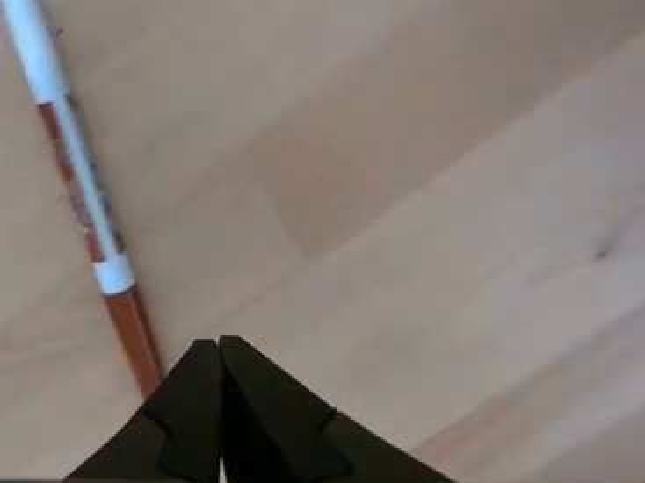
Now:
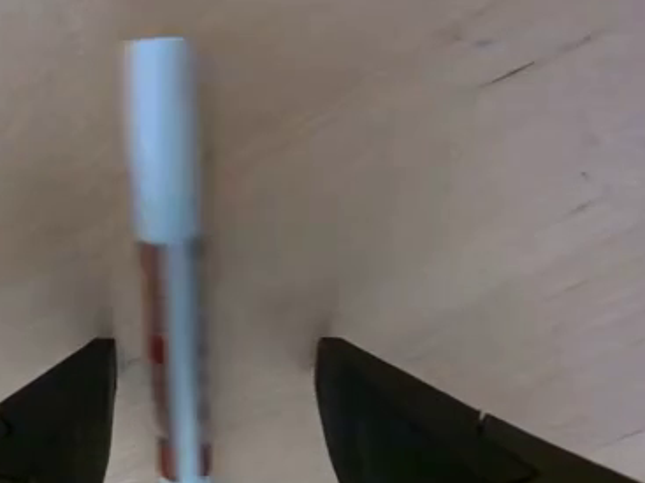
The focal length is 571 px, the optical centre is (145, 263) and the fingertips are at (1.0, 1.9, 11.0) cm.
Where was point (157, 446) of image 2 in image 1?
[86, 241]
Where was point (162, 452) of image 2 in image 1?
[90, 243]
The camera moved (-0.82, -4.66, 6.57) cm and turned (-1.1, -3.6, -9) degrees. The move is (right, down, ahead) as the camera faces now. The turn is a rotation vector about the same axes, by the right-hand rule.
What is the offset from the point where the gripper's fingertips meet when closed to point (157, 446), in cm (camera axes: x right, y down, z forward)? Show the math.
In image 1: (86, 241)
Lens distortion: small
Without the rotation = (86, 241) rotated by (1.1, 3.6, 9) degrees = (127, 224)
Parallax in y = 224 - 446 = -222 px
Pixels from centre = 224 - 263 = -39 px
Depth = (focal length * move down - pixels from centre * move ahead) / parallax = (571 * (-4.66) - (-39) * 6.57) / (-222) = (-2660.86 - (-256.23)) / (-222) = -2404.63 / (-222) = 10.8 cm
Right of the camera = (x - centre x) * depth / focal length = (157 - 145) * 10.8 / 571 = 0.2 cm
Down from the camera = (y - centre y) * depth / focal length = (446 - 263) * 10.8 / 571 = 3.5 cm
From the fingertips = (right, down, depth) - fingertips = (0.2, 3.5, 10.8) - (1.0, 1.9, 11.0) = (-0.8, 1.6, -0.2) cm
Is that point where the fingertips would close? maybe
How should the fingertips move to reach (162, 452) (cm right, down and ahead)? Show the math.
In image 1: (90, 243)
Lens distortion: small
Without the rotation = (90, 243) rotated by (1.1, 3.6, 9) degrees = (131, 227)
Parallax in y = 227 - 452 = -225 px
Pixels from centre = 227 - 263 = -36 px
Depth = (focal length * move down - pixels from centre * move ahead) / parallax = (571 * (-4.66) - (-36) * 6.57) / (-225) = (-2660.86 - (-236.52)) / (-225) = -2424.34 / (-225) = 10.8 cm
Right of the camera = (x - centre x) * depth / focal length = (162 - 145) * 10.8 / 571 = 0.3 cm
Down from the camera = (y - centre y) * depth / focal length = (452 - 263) * 10.8 / 571 = 3.6 cm
From the fingertips = (right, down, depth) - fingertips = (0.3, 3.6, 10.8) - (1.0, 1.9, 11.0) = (-0.7, 1.7, -0.2) cm
Is that point where the fingertips would close? maybe
